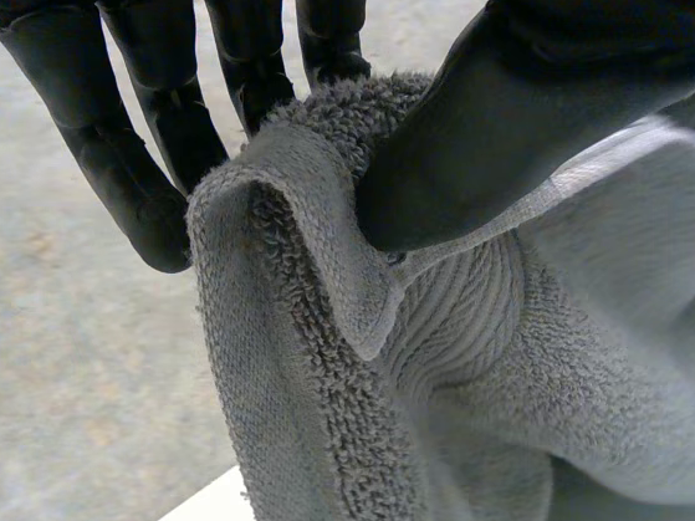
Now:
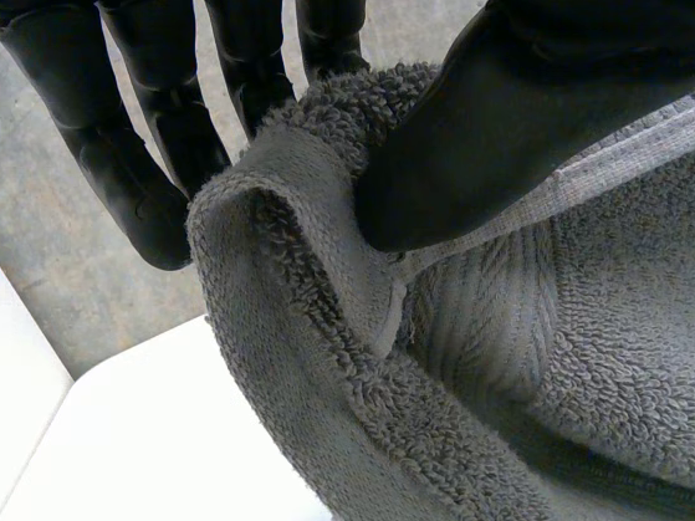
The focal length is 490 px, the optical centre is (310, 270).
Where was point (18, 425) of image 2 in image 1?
out of view
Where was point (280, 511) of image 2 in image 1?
out of view
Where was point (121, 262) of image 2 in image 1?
[28, 509]
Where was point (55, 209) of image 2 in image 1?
out of view
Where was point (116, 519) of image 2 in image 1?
out of view
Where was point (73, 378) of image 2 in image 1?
out of view
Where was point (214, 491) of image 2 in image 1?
out of view
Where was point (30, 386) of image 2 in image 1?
out of view
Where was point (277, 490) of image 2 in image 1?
out of view
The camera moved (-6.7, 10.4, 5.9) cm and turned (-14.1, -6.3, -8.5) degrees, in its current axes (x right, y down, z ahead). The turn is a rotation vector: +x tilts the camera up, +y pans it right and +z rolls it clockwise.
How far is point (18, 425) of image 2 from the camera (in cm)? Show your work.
In image 1: out of view, so can't triangulate
Estimated depth: about 52.1 cm
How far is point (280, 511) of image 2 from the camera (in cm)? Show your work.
In image 1: out of view, so can't triangulate
Estimated depth: about 34.6 cm
